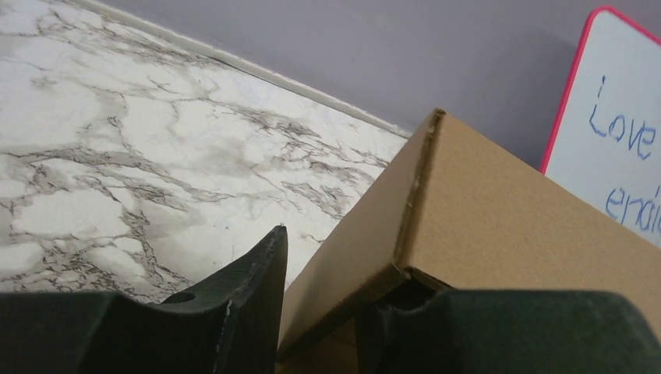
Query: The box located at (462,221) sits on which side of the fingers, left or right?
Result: Hmm, right.
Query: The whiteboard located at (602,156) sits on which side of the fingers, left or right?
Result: Hmm, right.
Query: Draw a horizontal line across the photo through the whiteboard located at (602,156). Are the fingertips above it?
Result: No.
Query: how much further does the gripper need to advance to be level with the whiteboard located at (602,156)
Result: That'd be 20.1 centimeters.
